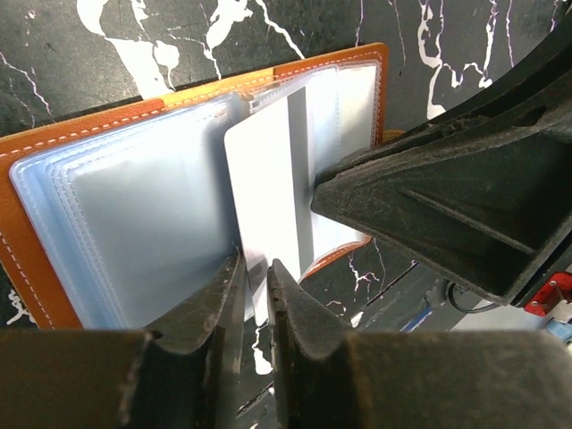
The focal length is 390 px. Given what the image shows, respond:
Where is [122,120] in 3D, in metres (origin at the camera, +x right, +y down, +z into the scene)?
(-0.048, -0.028, 0.111)

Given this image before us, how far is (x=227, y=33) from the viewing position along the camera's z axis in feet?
0.410

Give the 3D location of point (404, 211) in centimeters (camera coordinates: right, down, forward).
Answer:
(4.4, -0.1, 14.8)

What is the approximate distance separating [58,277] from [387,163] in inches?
4.55

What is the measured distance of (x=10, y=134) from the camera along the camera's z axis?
3.82 inches

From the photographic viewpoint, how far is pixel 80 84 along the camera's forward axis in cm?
10.4

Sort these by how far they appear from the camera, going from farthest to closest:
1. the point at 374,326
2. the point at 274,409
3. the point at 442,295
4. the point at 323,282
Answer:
the point at 442,295
the point at 374,326
the point at 274,409
the point at 323,282

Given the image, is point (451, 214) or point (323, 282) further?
point (323, 282)

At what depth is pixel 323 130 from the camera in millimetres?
160

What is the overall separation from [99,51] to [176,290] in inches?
3.18

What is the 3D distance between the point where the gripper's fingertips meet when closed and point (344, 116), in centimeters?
7.3

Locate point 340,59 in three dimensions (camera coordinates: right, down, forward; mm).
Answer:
(21, -62, 157)

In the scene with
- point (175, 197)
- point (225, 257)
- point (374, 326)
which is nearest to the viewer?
point (175, 197)

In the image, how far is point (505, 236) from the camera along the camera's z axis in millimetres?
132

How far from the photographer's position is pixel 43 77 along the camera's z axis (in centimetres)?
9.7

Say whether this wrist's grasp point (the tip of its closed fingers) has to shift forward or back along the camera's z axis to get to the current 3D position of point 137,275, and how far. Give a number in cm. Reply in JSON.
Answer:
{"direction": "back", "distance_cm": 2.4}

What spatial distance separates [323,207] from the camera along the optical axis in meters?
0.158

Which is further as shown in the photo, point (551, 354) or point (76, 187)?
point (76, 187)

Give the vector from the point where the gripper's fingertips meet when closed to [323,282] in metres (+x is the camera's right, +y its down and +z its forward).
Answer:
(0.033, 0.019, 0.068)

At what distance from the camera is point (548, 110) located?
113 millimetres

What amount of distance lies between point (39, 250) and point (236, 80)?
0.082m

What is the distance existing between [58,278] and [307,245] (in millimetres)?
103

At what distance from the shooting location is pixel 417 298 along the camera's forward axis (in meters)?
0.308

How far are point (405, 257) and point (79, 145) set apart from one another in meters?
0.220

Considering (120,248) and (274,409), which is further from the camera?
(274,409)

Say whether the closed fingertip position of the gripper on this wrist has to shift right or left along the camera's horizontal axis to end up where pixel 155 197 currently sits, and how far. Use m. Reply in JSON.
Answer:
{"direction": "left", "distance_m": 0.029}

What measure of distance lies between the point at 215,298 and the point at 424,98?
16.5cm
